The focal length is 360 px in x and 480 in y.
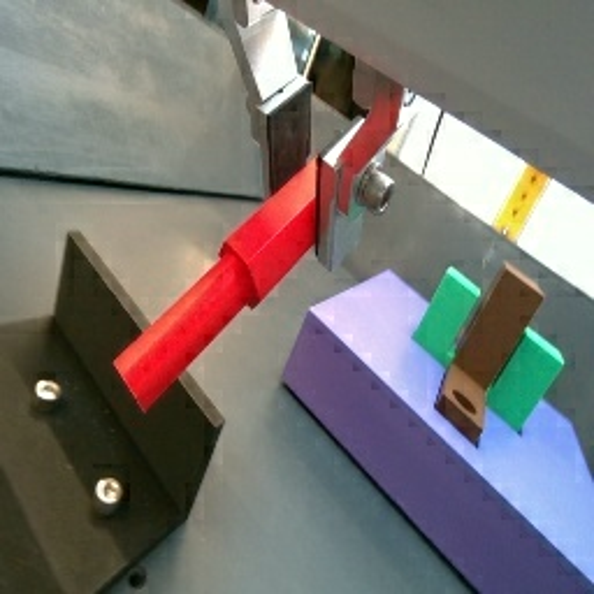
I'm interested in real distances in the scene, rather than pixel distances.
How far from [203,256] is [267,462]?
0.19 metres

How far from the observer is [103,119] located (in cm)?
36.8

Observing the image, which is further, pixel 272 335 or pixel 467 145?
pixel 467 145

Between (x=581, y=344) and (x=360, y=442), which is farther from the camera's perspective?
(x=581, y=344)

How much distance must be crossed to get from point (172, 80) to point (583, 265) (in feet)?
2.06

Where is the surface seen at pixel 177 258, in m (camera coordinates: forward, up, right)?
(0.338, 0.027, -0.106)

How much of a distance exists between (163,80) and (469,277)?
1.453ft

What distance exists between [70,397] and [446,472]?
0.22 m

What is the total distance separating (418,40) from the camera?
6.7cm

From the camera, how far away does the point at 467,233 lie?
48.9 centimetres

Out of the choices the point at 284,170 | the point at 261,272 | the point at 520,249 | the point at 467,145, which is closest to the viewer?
the point at 261,272

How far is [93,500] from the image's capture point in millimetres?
147

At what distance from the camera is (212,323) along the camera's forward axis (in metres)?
0.12

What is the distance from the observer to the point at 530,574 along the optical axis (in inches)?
8.19

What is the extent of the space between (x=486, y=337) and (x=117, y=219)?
0.33m

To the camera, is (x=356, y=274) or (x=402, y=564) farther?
(x=356, y=274)

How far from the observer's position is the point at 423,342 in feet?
1.05

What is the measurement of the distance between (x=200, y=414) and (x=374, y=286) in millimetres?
259

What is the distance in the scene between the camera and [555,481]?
26.1 centimetres

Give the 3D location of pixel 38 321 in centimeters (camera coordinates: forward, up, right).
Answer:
(19.9, -1.0, -14.0)

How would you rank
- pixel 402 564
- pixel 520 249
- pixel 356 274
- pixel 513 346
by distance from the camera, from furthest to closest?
pixel 356 274 > pixel 520 249 > pixel 513 346 > pixel 402 564

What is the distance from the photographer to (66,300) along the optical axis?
0.650 feet

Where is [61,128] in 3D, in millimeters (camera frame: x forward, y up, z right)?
(330, 116, -211)
